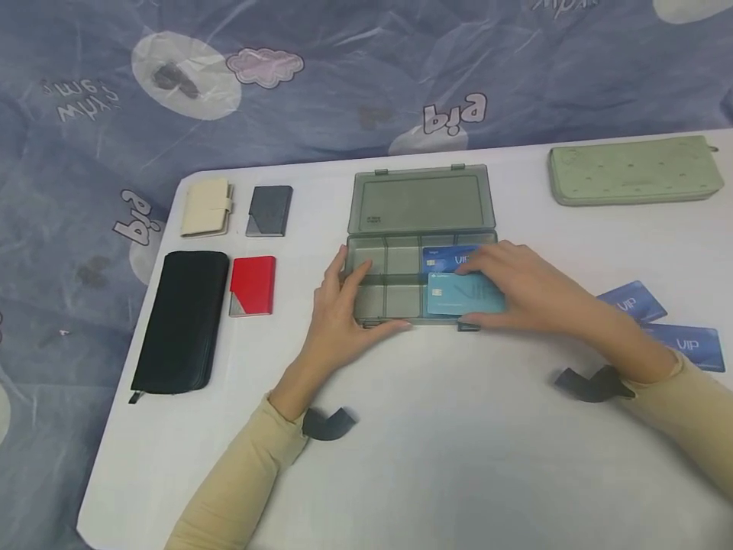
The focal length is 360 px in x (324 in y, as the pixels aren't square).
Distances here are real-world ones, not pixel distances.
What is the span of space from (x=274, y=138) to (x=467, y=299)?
42.5cm

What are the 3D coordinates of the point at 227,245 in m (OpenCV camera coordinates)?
(-0.218, -0.052, 0.572)

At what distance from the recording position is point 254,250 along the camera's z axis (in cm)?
56.3

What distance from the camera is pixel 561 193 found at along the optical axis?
0.485 meters

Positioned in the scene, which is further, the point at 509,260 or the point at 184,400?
the point at 184,400

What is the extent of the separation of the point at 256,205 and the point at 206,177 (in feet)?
0.391

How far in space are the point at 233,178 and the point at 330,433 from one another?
18.34 inches

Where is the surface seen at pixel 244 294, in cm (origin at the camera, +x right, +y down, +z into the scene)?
(-17.5, 3.1, 52.2)

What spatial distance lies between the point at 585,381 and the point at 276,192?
509 millimetres

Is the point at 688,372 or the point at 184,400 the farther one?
the point at 184,400

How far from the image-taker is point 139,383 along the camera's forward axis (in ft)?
1.602

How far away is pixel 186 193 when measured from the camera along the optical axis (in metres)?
0.617

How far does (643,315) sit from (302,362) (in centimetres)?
40.5

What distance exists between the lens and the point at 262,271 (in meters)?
0.534

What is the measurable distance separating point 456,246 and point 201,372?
386mm

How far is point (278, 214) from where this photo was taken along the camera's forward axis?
0.569m

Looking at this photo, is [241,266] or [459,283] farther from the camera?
[241,266]

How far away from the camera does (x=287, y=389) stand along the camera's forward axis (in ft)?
1.357

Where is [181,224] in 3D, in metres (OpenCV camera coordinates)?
(-0.301, -0.092, 0.595)

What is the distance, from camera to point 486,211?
1.604 feet

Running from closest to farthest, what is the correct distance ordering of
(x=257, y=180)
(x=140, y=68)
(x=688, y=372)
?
(x=688, y=372)
(x=140, y=68)
(x=257, y=180)

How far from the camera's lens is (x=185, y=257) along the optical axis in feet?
1.824

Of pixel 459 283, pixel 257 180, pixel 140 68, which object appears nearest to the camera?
pixel 459 283
